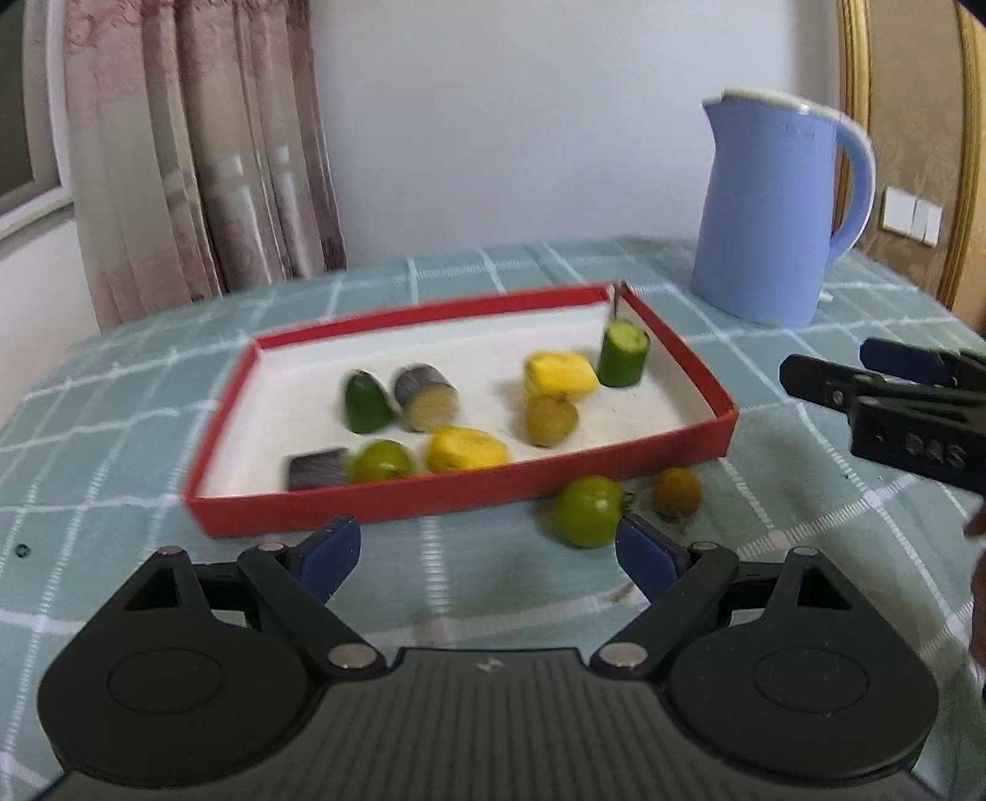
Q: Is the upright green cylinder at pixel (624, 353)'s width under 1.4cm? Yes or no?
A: No
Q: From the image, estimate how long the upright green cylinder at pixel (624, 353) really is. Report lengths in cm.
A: Roughly 4.8cm
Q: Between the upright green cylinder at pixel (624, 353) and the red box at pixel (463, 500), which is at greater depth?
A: The upright green cylinder
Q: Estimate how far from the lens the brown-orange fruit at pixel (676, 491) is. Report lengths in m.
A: Roughly 0.217m
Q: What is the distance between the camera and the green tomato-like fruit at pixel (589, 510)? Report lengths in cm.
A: Roughly 20.4cm
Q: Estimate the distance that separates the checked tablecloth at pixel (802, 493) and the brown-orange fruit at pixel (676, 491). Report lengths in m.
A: Roughly 0.094m
